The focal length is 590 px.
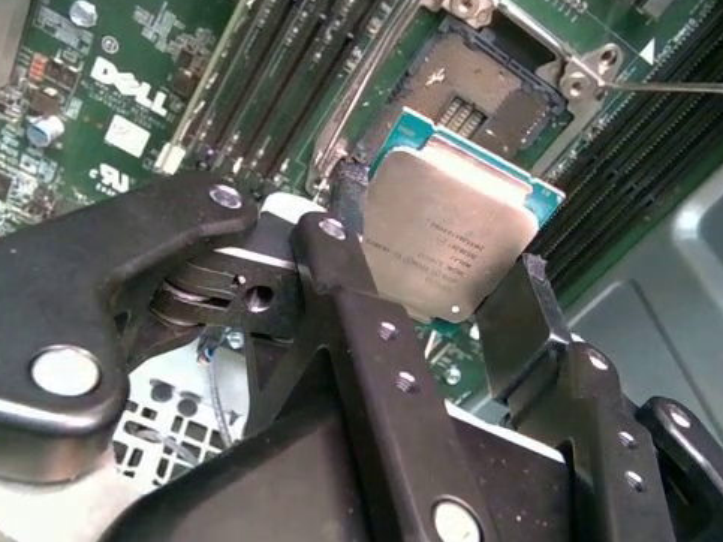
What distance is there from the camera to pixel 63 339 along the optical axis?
0.210 ft

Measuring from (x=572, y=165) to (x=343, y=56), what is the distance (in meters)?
0.092

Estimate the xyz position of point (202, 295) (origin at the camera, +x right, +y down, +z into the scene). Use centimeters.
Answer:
(-2.7, 0.4, 10.3)

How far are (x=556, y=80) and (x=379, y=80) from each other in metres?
0.059

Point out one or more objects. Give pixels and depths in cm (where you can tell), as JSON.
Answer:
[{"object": "thin wire locking lever", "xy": [720, 87]}, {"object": "cpu", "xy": [454, 228], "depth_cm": 14.4}]

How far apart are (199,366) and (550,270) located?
177 mm

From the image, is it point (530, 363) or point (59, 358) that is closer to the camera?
point (59, 358)

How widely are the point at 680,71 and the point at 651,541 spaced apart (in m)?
0.170

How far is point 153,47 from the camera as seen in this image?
0.644 ft

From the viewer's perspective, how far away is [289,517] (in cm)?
6.1

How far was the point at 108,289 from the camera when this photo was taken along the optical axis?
7.5 cm

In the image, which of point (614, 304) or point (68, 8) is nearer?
point (68, 8)

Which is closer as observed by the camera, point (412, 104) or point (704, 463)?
point (704, 463)

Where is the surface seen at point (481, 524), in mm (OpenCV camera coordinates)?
(13, 27, 63)

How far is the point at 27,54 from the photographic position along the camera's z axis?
0.199 m

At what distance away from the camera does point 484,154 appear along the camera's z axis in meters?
0.141

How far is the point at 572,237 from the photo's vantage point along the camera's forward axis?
0.752ft

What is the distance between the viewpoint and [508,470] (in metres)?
0.082
